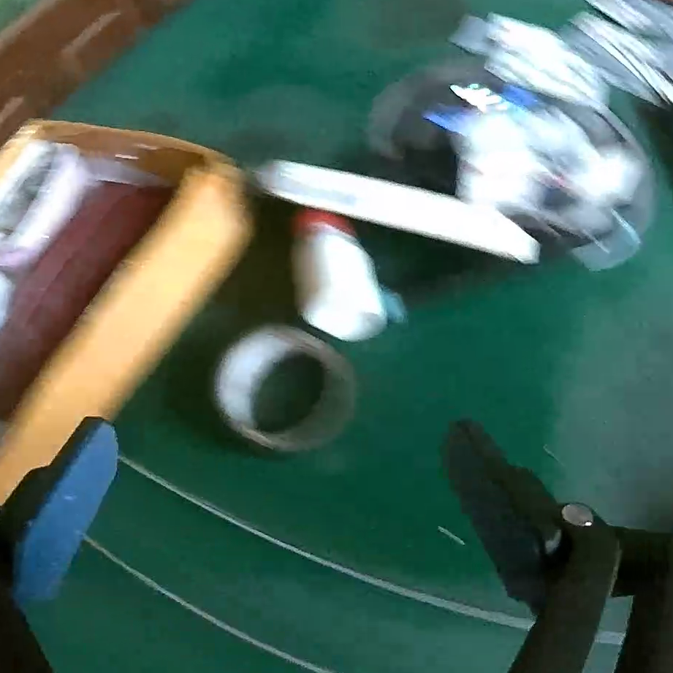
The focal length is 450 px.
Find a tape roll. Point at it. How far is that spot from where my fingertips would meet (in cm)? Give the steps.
Where the fingertips would meet: pixel (284, 419), depth ≈ 12.9 cm
Tape roll: pixel (267, 347), depth ≈ 20.2 cm
Ahead = object depth - fingertip depth = 20.2 - 12.9 = 7.3 cm
Right of the fingertips ≈ -0.7 cm
Down from the fingertips ≈ -1.3 cm
Total distance = sqrt(ahead^2 + right^2 + down^2) = sqrt(7.3^2 + (-0.7)^2 + (-1.3)^2) = 7.4 cm
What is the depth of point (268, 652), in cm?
14.1
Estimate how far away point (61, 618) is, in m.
0.159
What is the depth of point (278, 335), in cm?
19.8
